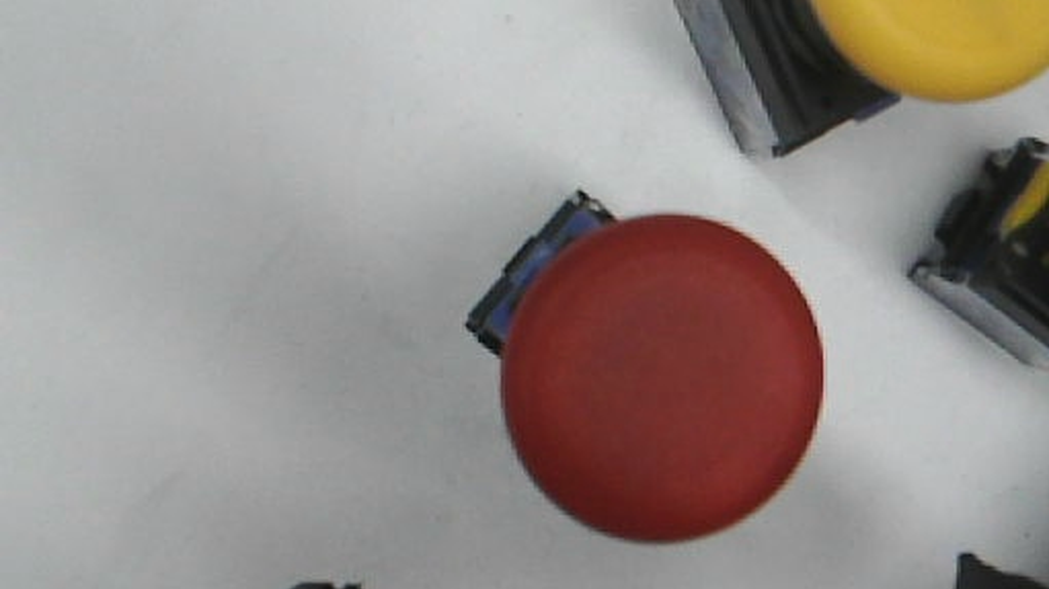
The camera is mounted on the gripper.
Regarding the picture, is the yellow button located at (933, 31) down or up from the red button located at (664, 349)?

up

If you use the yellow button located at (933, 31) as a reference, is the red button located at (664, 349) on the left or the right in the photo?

left

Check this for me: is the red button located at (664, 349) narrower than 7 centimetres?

yep

